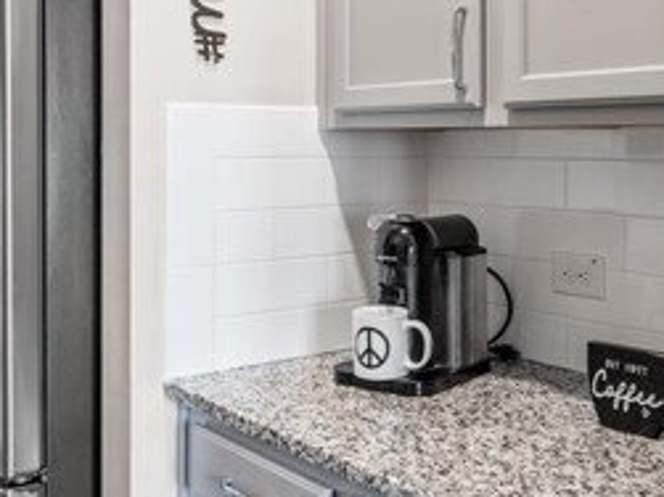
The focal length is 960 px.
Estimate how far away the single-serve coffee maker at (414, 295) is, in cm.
183.2
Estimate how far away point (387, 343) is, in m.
1.74
